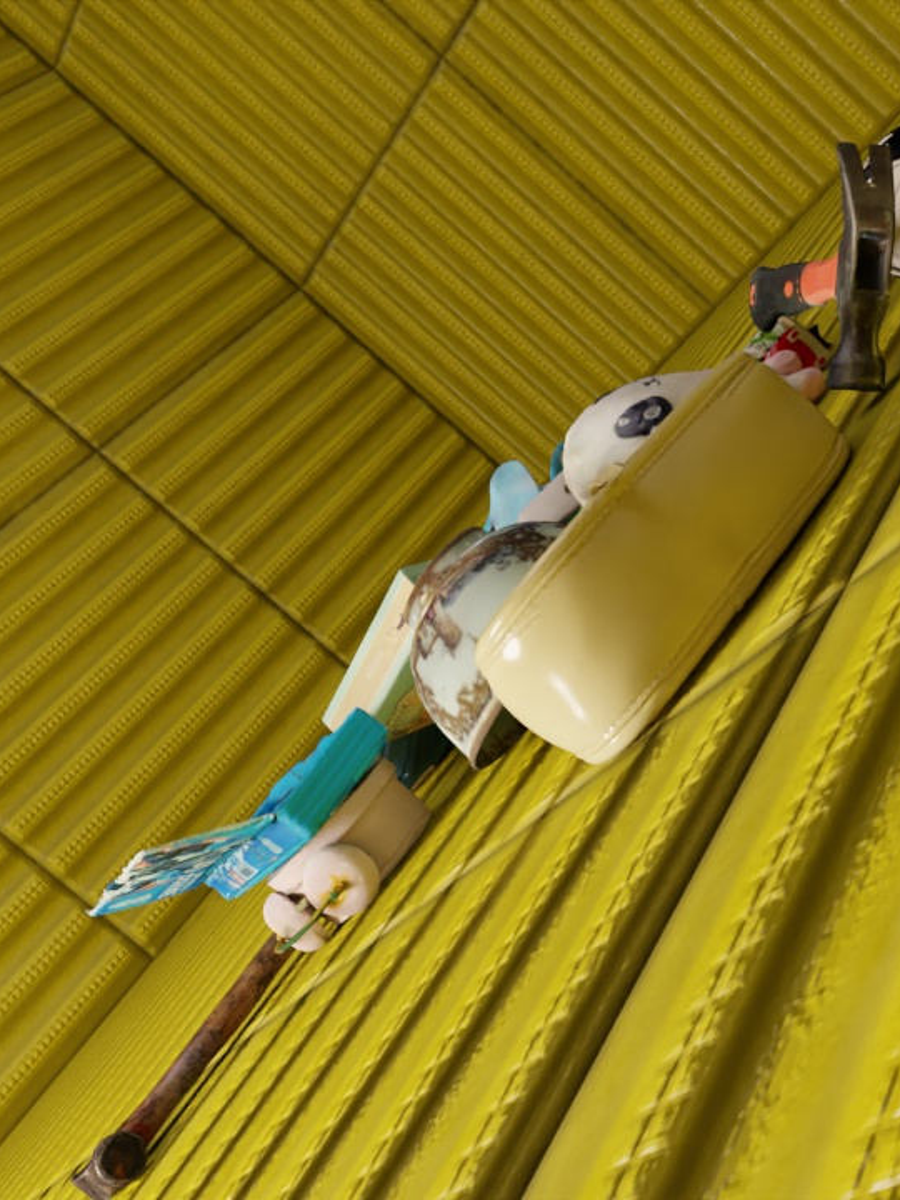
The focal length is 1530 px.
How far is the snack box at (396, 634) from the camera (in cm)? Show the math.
Opposite edges: (502, 526), (395, 738)
Physical span ≈ 16.8 cm
Span in pixels = √((502 - 395)² + (738 - 526)²) = 237 px
Depth = focal length · physical span / span in pixels = 1530 · 16.8 / 237 = 108.5 cm
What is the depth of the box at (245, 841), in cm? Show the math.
Opposite edges: (96, 917), (386, 727)
Physical span ≈ 23.1 cm
Span in pixels = √((386 - 96)² + (917 - 727)²) = 347 px
Depth = focal length · physical span / span in pixels = 1530 · 23.1 / 347 = 101.9 cm
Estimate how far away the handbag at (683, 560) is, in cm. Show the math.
Opposite edges: (800, 391), (527, 728)
Physical span ≈ 21.7 cm
Span in pixels = √((800 - 527)² + (728 - 391)²) = 434 px
Depth = focal length · physical span / span in pixels = 1530 · 21.7 / 434 = 76.5 cm
